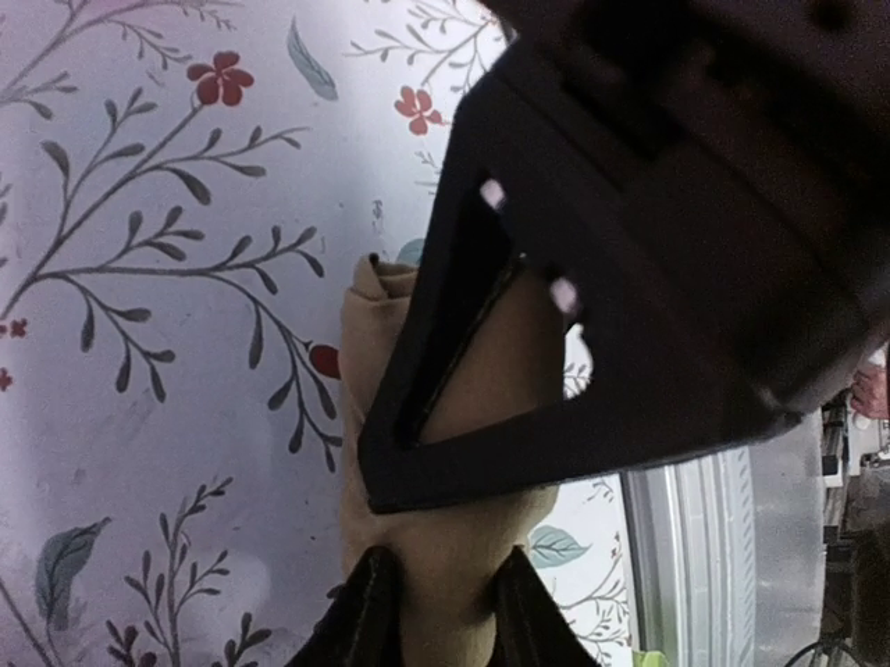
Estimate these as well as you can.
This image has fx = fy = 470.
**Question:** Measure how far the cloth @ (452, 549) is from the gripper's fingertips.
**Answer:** About 1.5 cm straight-line.

